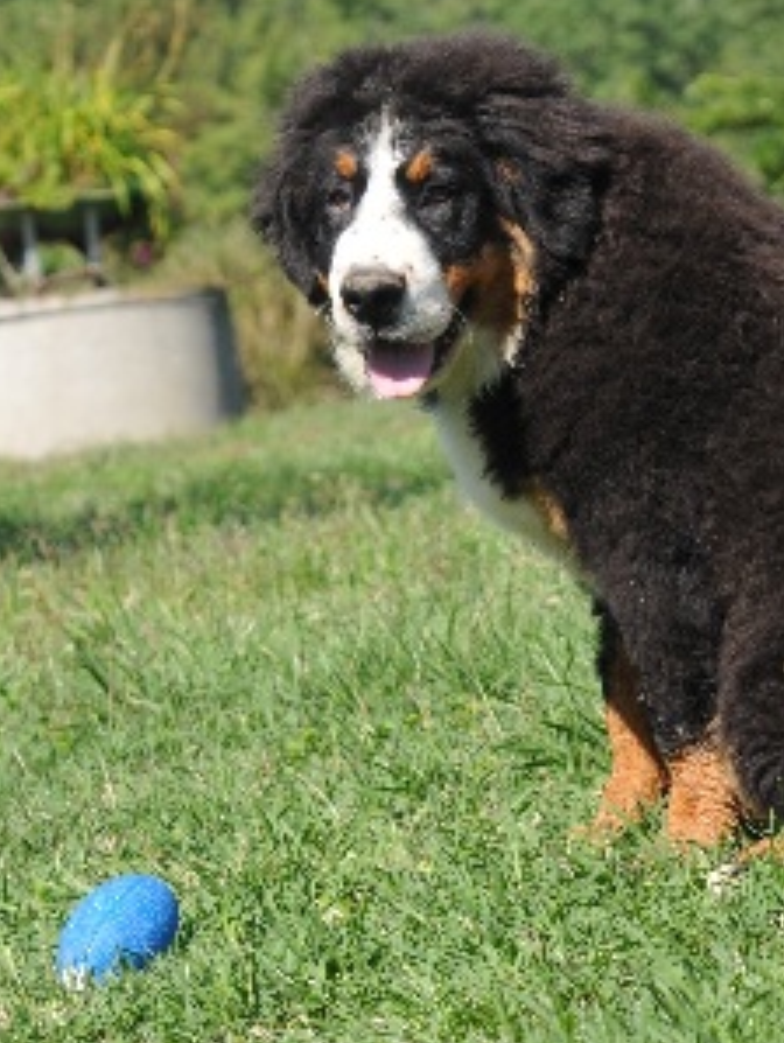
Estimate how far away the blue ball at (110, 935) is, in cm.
488.7
